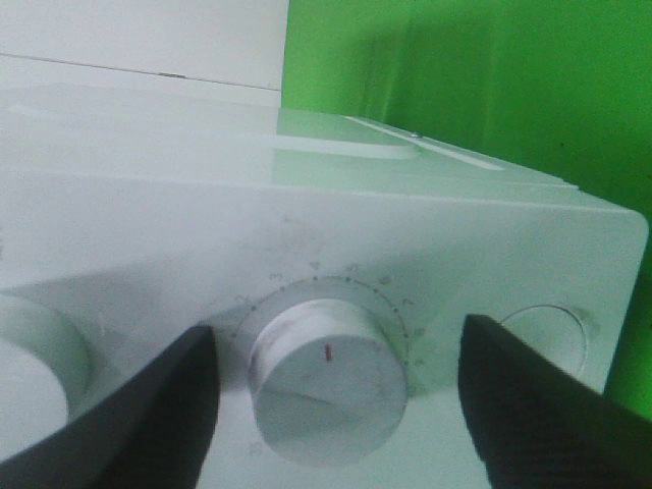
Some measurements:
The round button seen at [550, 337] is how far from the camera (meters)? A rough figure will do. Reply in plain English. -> Roughly 0.15 meters.
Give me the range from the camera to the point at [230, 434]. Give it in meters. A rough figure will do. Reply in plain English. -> About 0.14 meters.
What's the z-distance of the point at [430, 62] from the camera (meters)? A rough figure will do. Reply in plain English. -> Somewhere near 0.32 meters.
